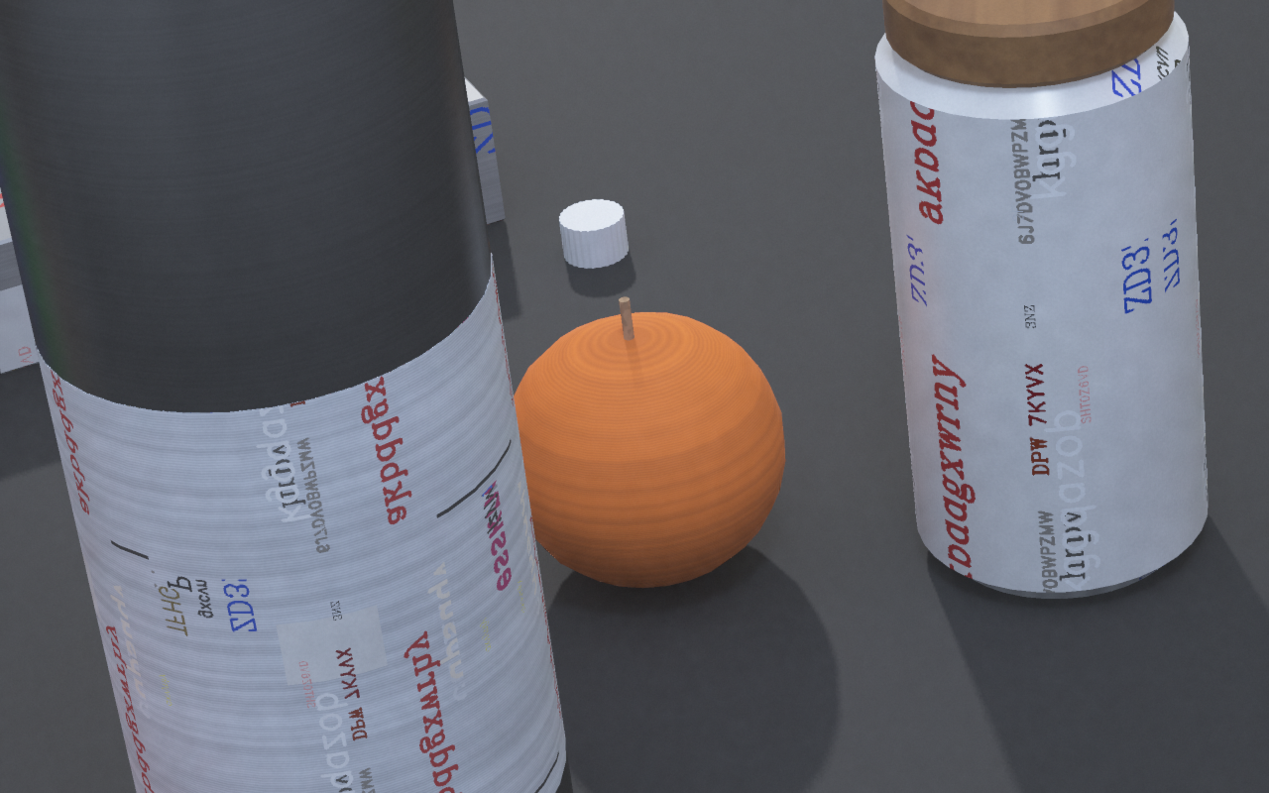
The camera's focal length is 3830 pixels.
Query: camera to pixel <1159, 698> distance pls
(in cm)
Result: 84.5cm
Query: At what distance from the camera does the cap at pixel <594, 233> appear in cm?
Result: 103.4cm
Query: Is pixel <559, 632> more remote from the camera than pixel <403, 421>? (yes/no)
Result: Yes
